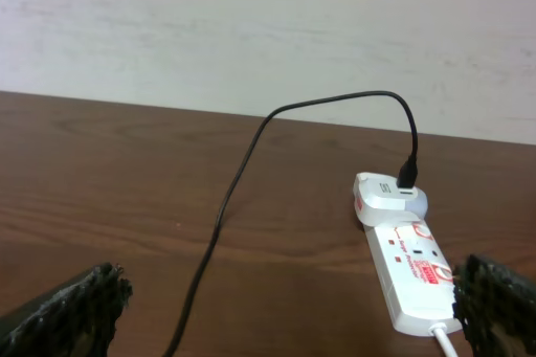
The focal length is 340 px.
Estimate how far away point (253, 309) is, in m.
0.275
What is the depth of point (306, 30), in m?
0.555
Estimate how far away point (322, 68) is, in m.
0.586
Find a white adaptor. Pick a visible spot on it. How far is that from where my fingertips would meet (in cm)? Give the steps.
Where the fingertips would meet: at (281, 291), depth ~ 9.5 cm
White adaptor: at (392, 206), depth ~ 32.9 cm
Forward = object depth - fingertip depth = 32.9 - 9.5 = 23.4 cm
Right of the fingertips ~ 10.6 cm
Down from the fingertips ~ 0.4 cm
Distance = sqrt(forward**2 + right**2 + down**2) = sqrt(23.4**2 + 10.6**2 + 0.4**2) = 25.7 cm
